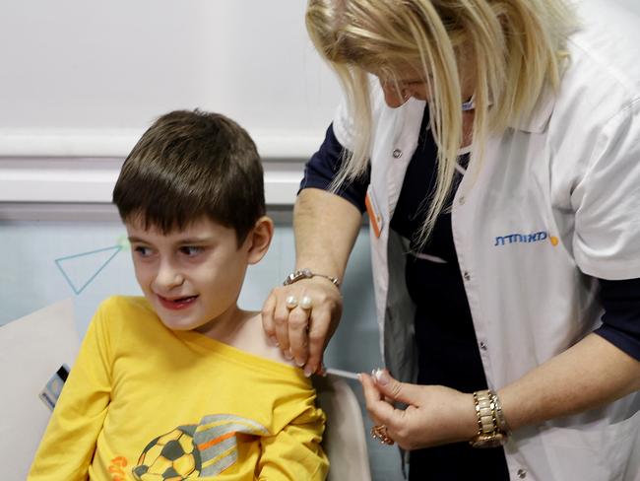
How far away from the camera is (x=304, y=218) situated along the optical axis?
1264mm

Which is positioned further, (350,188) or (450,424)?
(350,188)

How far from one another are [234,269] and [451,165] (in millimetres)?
355

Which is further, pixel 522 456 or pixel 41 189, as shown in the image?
pixel 41 189

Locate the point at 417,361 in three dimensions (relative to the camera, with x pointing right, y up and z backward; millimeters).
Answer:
(189, -233, -1375)

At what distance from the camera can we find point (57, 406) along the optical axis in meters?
1.09

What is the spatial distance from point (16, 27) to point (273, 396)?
0.92 metres

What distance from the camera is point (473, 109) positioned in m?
0.99

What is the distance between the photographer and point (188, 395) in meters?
1.06

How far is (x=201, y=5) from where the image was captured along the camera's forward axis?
1365 mm

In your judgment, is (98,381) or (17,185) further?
(17,185)

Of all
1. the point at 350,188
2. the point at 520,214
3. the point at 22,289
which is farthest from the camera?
the point at 22,289

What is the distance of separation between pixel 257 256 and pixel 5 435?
0.49 metres

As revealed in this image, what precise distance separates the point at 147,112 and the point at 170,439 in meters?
0.70

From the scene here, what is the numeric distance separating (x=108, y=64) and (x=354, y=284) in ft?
2.19

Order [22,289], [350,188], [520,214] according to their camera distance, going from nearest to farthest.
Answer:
[520,214]
[350,188]
[22,289]

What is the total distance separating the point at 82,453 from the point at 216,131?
53 cm

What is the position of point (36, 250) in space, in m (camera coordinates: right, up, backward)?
(-0.61, -0.02, -1.54)

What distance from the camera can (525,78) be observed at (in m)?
0.91

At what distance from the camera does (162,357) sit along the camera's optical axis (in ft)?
3.61

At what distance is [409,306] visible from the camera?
1.33 metres

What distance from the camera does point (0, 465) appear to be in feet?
3.62

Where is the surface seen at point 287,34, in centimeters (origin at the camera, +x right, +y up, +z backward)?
(-6, 40, -137)
